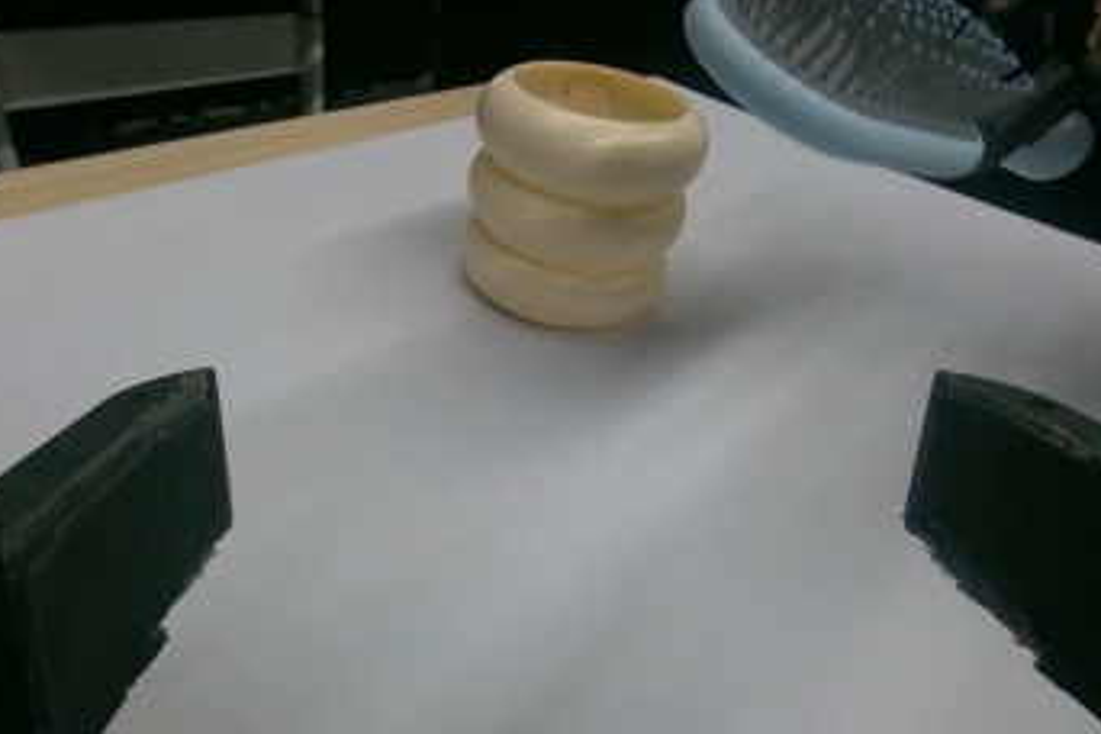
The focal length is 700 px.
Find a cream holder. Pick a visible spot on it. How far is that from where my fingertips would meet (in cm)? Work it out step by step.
Where the fingertips would meet: pixel (564, 394), depth ≈ 11.4 cm
Cream holder: pixel (587, 162), depth ≈ 27.3 cm
Forward = object depth - fingertip depth = 27.3 - 11.4 = 15.9 cm
Right of the fingertips ≈ 2.2 cm
Down from the fingertips ≈ -8.0 cm
Distance = √(forward² + right² + down²) = √(15.9² + 2.2² + (-8.0)²) = 17.9 cm
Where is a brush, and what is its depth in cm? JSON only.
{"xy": [899, 114], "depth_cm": 20.1}
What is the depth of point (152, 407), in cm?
7.5
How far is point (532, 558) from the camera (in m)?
0.227
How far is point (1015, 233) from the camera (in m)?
0.516
